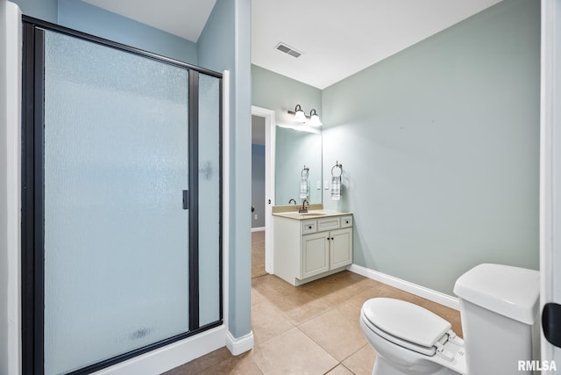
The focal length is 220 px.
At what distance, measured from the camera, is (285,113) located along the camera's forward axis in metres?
3.21

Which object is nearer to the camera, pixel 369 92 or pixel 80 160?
pixel 80 160

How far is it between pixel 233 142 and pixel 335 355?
168cm

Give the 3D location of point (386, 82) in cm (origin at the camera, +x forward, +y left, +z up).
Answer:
(272, -128, 126)

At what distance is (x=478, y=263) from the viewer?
2.02 metres

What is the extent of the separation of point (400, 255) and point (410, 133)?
1.39m

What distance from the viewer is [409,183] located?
250cm

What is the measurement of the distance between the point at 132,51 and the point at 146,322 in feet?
5.62

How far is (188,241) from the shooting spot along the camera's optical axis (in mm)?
1595

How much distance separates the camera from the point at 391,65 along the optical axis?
267 centimetres

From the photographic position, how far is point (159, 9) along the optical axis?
203cm

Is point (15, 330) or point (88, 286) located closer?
point (15, 330)

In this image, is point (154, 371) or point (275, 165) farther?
point (275, 165)

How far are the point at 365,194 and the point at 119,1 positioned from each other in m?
3.19

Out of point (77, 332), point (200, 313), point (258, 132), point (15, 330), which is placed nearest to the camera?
point (15, 330)

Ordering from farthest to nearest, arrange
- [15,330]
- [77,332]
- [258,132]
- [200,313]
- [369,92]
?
[258,132] > [369,92] > [200,313] > [77,332] > [15,330]

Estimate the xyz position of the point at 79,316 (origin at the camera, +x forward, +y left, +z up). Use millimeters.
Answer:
(1250, 1121, -718)

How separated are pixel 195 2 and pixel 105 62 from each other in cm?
113

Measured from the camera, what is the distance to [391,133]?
2.66 metres

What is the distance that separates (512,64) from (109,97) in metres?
3.00

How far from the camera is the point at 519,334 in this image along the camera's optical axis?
0.80 metres

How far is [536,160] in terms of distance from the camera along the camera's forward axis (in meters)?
1.73

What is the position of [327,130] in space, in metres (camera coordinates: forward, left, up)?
(3.48, -0.73, 0.88)
